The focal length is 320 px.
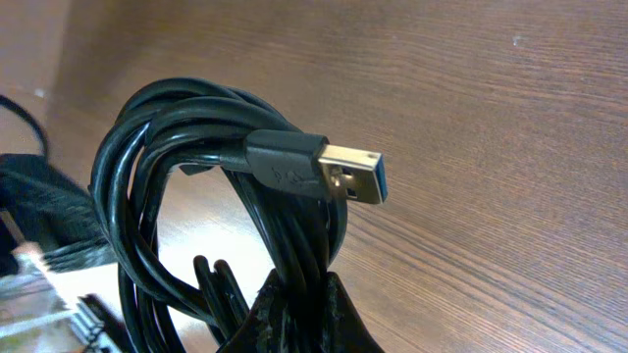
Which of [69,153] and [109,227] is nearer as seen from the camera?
[109,227]

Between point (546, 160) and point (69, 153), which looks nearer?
point (546, 160)

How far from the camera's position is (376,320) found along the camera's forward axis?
0.32 m

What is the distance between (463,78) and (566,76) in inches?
3.04

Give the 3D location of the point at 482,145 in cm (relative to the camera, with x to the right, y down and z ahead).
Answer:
(15.3, -2.6, 28.5)

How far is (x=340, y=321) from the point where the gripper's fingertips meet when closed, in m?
0.03

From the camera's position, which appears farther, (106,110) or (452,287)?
(106,110)

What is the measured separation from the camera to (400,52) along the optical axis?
12.95 inches

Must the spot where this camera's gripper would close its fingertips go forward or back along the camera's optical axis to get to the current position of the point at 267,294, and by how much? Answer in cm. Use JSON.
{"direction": "back", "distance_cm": 1.9}

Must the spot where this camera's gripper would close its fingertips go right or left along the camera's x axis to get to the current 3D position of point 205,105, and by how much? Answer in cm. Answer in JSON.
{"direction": "left", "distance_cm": 3.0}

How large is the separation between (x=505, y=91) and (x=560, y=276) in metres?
0.16

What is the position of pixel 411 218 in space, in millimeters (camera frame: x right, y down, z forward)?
(98, 42, 313)

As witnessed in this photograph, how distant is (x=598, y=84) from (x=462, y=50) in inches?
4.22

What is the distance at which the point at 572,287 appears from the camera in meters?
0.25

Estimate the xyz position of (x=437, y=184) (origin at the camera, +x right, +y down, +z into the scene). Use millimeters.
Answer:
(119, 9, 302)

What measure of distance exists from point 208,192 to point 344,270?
0.23 metres

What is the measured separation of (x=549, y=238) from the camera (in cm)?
25.6

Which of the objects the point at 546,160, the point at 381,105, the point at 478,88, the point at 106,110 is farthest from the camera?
the point at 106,110

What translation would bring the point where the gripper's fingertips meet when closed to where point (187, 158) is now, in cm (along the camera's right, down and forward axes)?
(-3.8, -4.0, 0.3)

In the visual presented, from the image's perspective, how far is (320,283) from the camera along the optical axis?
0.09 metres

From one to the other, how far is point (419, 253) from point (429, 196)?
56 millimetres

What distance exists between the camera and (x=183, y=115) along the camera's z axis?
9.5 centimetres

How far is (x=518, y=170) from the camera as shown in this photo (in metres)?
0.27

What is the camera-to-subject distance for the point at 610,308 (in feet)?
0.77

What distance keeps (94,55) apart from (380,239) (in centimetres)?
69.9

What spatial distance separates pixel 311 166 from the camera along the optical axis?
0.07 meters

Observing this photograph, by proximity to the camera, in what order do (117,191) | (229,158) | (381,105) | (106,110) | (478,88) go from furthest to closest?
(106,110) → (381,105) → (478,88) → (117,191) → (229,158)
